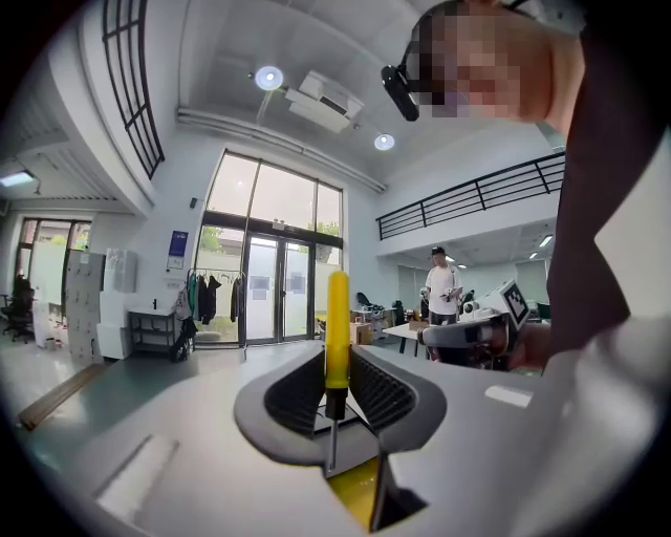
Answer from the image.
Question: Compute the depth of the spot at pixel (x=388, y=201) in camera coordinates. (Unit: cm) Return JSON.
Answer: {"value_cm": 500.1}

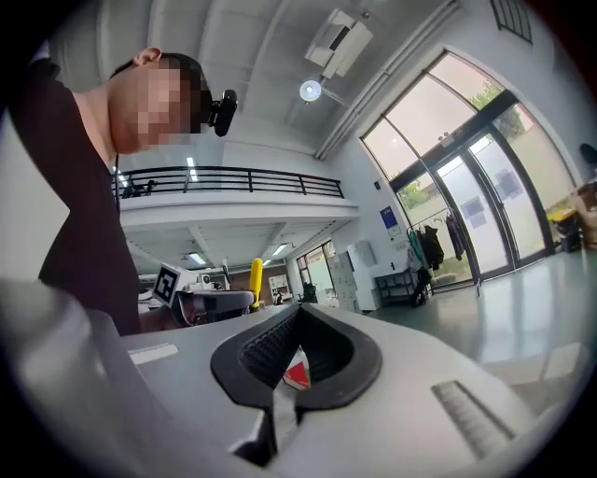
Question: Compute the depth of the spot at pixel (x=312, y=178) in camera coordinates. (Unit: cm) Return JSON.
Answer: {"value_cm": 381.8}

